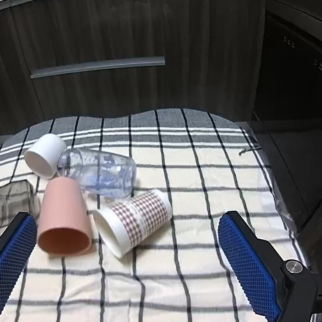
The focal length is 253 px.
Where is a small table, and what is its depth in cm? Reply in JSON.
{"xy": [206, 151], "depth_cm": 46.4}
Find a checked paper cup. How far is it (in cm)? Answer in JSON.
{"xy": [134, 221], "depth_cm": 30.6}
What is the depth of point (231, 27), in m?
0.844
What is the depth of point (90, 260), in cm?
32.5
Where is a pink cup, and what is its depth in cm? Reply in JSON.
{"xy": [64, 219], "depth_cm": 30.4}
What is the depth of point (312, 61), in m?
0.521
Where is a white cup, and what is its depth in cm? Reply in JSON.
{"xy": [46, 156], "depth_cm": 42.0}
